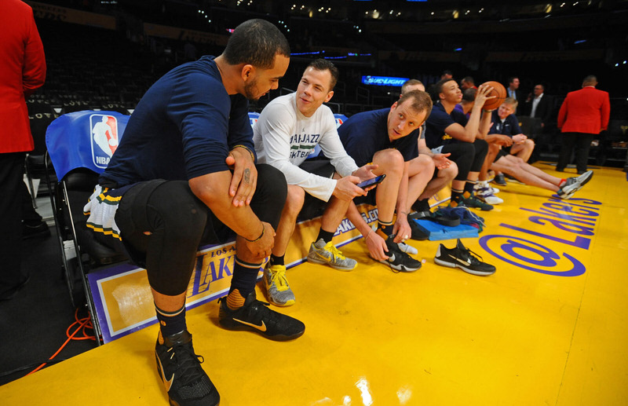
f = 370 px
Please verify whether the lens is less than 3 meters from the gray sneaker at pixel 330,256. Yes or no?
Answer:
yes
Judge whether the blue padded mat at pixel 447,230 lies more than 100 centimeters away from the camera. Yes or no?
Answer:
yes
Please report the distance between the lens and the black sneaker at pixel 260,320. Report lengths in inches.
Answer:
51.4 inches
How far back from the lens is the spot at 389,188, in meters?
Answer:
1.913 meters
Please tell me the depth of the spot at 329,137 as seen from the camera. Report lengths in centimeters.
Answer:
190.7 centimeters
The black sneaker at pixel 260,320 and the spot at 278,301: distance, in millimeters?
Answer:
188 millimeters
